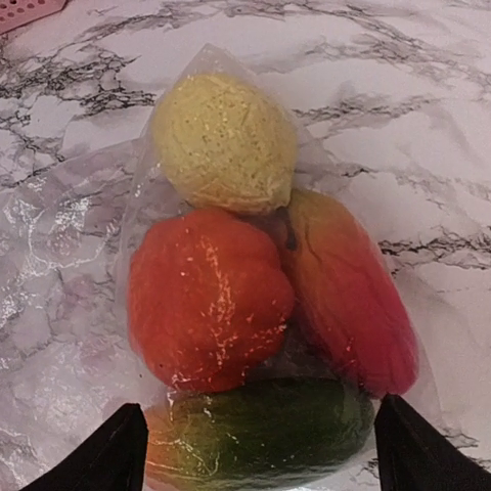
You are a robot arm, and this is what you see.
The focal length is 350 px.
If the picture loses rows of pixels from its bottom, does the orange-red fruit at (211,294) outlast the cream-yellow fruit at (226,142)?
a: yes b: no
b
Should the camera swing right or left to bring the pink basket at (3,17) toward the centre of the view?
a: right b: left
b
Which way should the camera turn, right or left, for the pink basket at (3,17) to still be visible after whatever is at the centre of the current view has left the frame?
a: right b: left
b
